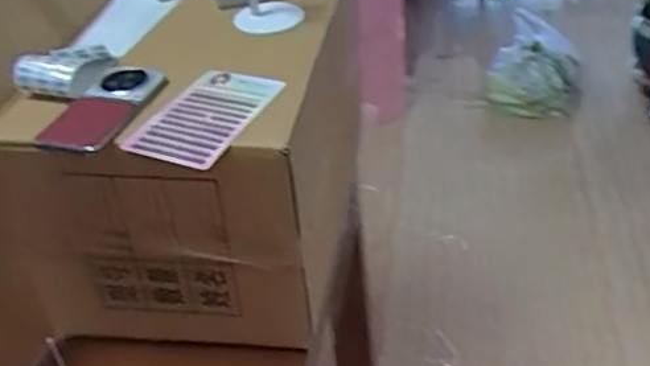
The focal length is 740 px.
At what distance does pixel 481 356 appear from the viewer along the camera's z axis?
1.934 meters

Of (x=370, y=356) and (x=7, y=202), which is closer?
(x=7, y=202)

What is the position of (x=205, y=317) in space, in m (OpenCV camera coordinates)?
(-0.151, 0.170, 0.957)

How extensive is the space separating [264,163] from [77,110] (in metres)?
0.259

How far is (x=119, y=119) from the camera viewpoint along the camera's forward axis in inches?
33.58

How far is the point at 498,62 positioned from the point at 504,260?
98.2 cm

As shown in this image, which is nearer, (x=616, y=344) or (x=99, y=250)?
(x=99, y=250)

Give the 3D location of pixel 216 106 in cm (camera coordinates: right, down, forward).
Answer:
(-12.4, -8.8, 84.4)

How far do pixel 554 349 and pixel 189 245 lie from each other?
4.538 ft

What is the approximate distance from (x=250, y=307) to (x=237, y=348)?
85mm

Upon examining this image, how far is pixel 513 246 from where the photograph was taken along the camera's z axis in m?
2.223

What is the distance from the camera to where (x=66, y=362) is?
3.299 feet

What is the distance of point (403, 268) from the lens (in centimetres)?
214.8

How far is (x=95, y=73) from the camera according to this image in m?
0.911

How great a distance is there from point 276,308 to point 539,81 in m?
2.056

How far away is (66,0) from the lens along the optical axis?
1111 mm

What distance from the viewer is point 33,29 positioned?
1039mm

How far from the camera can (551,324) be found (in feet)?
6.659

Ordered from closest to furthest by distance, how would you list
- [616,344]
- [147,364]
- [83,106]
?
[83,106], [147,364], [616,344]

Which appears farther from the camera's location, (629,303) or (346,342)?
(629,303)

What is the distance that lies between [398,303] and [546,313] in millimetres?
417

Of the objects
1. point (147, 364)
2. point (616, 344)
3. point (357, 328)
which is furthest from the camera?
point (616, 344)

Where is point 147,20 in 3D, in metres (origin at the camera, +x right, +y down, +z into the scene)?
(-0.274, -0.252, 1.142)
